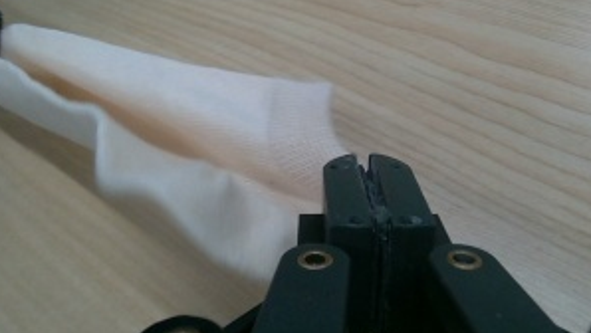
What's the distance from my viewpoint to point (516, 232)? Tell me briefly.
Approximately 0.134 m.
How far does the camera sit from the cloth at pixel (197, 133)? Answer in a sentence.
It's roughly 0.176 m from the lens.
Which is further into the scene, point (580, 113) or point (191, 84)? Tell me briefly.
Point (191, 84), by depth.
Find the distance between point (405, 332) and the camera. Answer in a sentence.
Point (405, 332) sits about 0.079 m away.
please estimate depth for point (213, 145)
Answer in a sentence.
The camera is 0.174 m from point (213, 145).
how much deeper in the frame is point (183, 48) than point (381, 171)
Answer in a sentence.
That's about 0.121 m.
